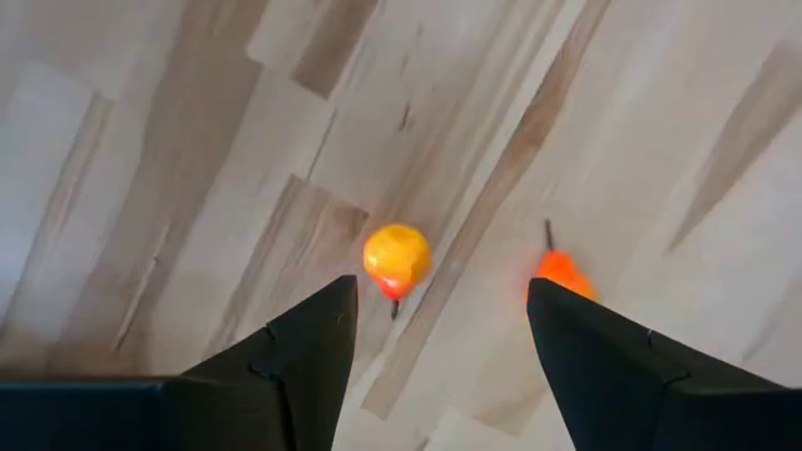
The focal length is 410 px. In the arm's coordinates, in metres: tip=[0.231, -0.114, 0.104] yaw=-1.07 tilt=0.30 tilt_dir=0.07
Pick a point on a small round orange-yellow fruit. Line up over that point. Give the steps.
Small round orange-yellow fruit: pixel (397, 256)
Spot straight below the gripper: (406, 260)
Gap right in the image ≈ -0.004 m
Gap up in the image ≈ 0.002 m
Image right, in the arm's axes = (cos(yaw), sin(yaw)) = (cos(-1.07), sin(-1.07)) = (0.480, -0.877)
Image up, in the arm's axes = (-sin(yaw), cos(yaw)) = (0.877, 0.480)
Move = gap right × image right + gap up × image up = -0.004 × (0.480, -0.877) + 0.002 × (0.877, 0.480) = (0.000, 0.004) m
Target = tip + move = (0.231, -0.114) + (0.000, 0.004) = (0.231, -0.110) m
Distance to move = √(0.000² + 0.004²) = 0.004 m
Lined up before moving (within 0.02 m)? 0.004 < 0.02, so yes
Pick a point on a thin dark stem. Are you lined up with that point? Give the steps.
Thin dark stem: pixel (549, 234)
Spot straight below the gripper: (406, 260)
Gap right in the image ≈ 0.075 m
Gap up in the image ≈ 0.008 m
Image right, in the arm's axes = (cos(yaw), sin(yaw)) = (cos(-1.07), sin(-1.07)) = (0.480, -0.877)
Image up, in the arm's axes = (-sin(yaw), cos(yaw)) = (0.877, 0.480)
Move = gap right × image right + gap up × image up = 0.075 × (0.480, -0.877) + 0.008 × (0.877, 0.480) = (0.043, -0.062) m
Target = tip + move = (0.231, -0.114) + (0.043, -0.062) = (0.274, -0.176) m
Distance to move = √(0.043² + (-0.062)²) = 0.075 m
Lined up (within 0.02 m)? 0.075 ≥ 0.02, so no
